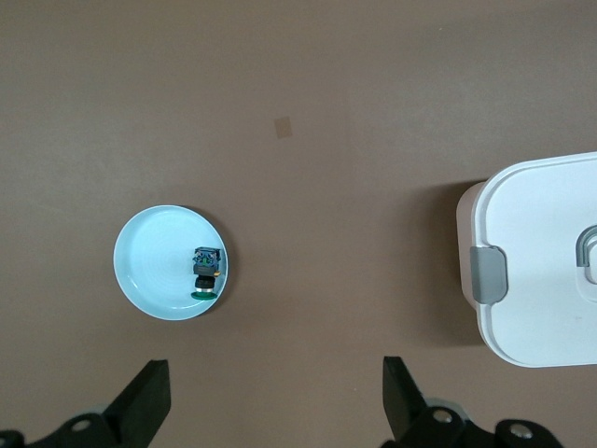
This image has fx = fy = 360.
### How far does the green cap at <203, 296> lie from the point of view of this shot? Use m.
0.550m

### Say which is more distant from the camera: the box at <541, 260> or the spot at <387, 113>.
the spot at <387, 113>

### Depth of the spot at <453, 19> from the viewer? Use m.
0.509m

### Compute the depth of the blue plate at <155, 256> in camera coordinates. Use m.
0.583m

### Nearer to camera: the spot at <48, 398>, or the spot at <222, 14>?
the spot at <222, 14>

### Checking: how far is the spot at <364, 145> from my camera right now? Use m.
0.539m

